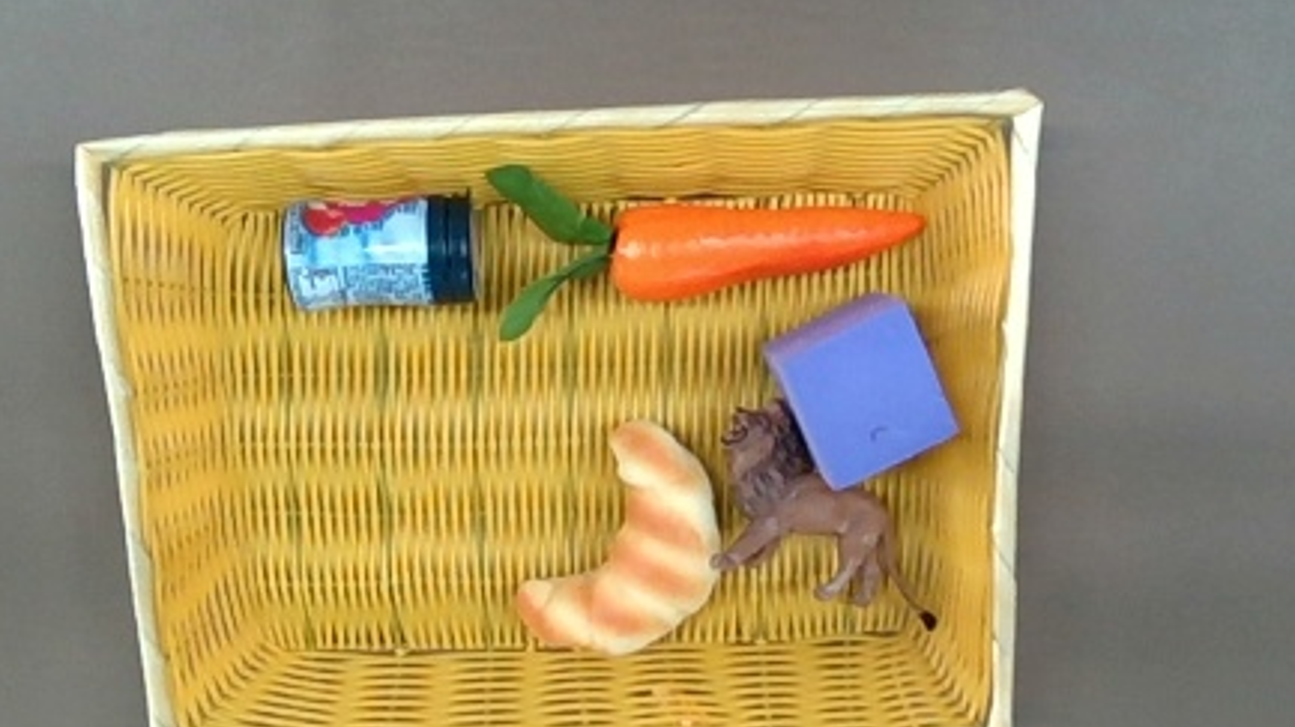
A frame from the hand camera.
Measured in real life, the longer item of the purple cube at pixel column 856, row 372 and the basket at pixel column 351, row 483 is the basket.
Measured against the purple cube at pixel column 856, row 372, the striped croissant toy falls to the left in the image.
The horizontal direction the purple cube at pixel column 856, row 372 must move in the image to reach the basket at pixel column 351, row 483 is left.
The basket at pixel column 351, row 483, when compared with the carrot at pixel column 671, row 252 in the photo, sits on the left.
